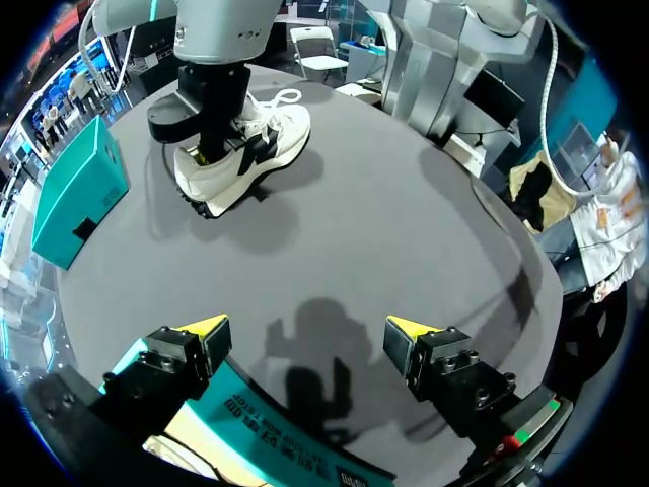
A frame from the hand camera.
quick check: the surface at (480, 329) or the surface at (363, 69) closer to cam?
the surface at (480, 329)
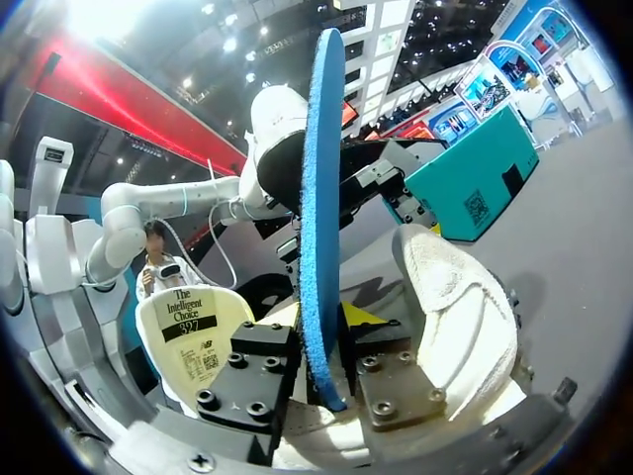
quick check: the surface at (428, 156) or the surface at (481, 113) closer to cam?
the surface at (428, 156)
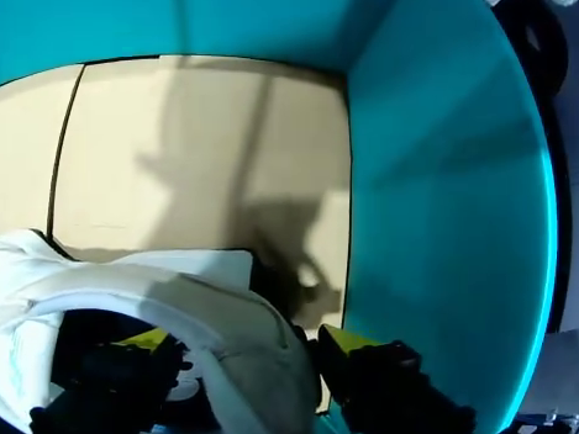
quick check: the surface at (209, 116) or the surface at (384, 257) closer to cam?
the surface at (384, 257)
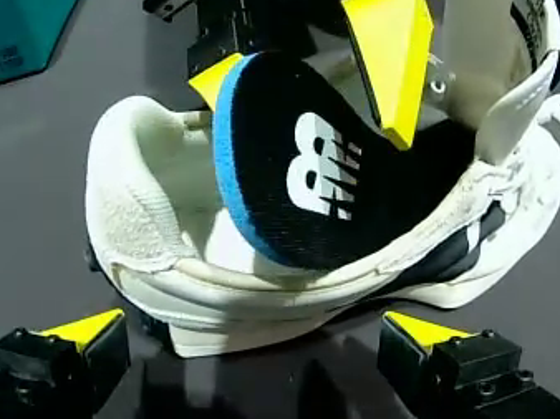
quick check: the surface at (337, 284) or the surface at (91, 20) closer to cam?
the surface at (337, 284)
